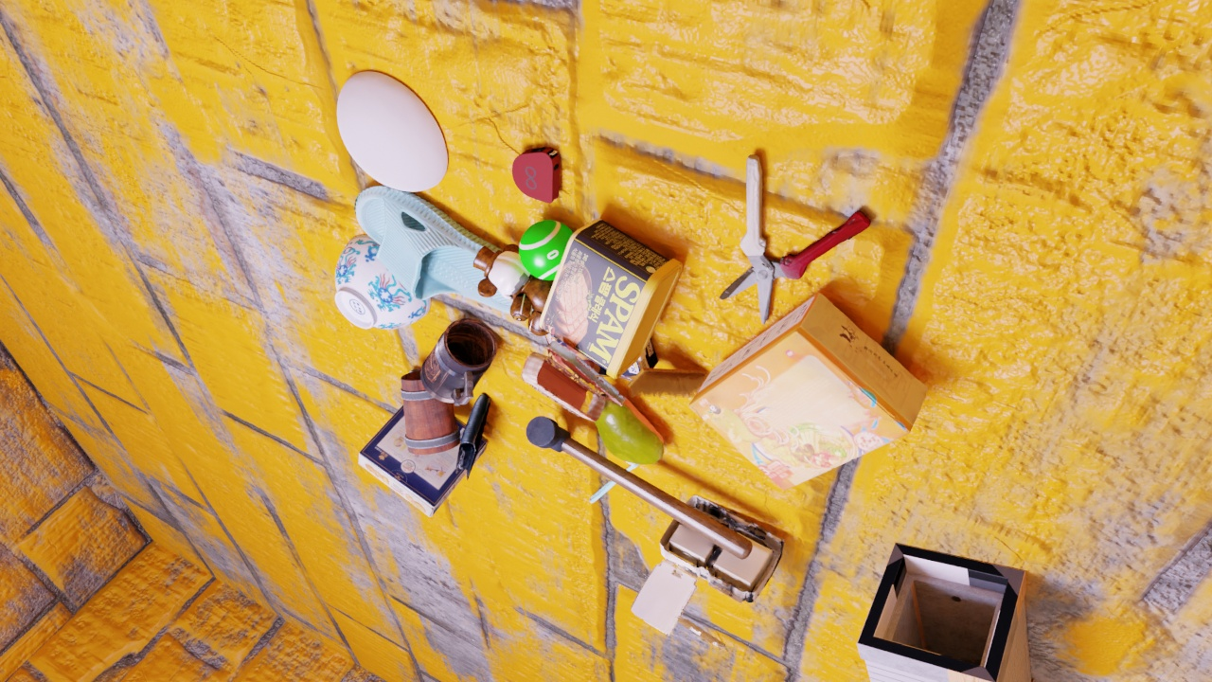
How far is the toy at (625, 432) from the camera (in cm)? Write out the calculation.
Edge pixels: (606, 403), (660, 459)
Actual size ≈ 10.0 cm
Size in the image = √((660 - 606)² + (459 - 403)²) = 78 px
Focal length ≈ 870 px
Depth = focal length × actual size / size in the image = 870 × 10.0 / 78 = 111.5 cm
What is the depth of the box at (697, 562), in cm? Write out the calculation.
Edge pixels: (733, 512), (665, 635)
Actual size ≈ 18.2 cm
Size in the image = √((733 - 665)² + (635 - 512)²) = 141 px
Depth = focal length × actual size / size in the image = 870 × 18.2 / 141 = 112.3 cm
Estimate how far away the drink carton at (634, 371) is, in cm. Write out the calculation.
Edge pixels: (550, 353), (657, 356)
Actual size ≈ 12.8 cm
Size in the image = √((657 - 550)² + (356 - 353)²) = 107 px
Depth = focal length × actual size / size in the image = 870 × 12.8 / 107 = 104.1 cm
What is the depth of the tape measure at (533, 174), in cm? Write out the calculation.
Edge pixels: (546, 146), (546, 202)
Actual size ≈ 5.9 cm
Size in the image = 202 - 146 = 56 px
Depth = focal length × actual size / size in the image = 870 × 5.9 / 56 = 91.7 cm
